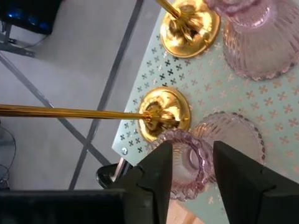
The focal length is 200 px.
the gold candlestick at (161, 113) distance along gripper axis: 0.109 m
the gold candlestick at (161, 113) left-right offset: 0.025 m left
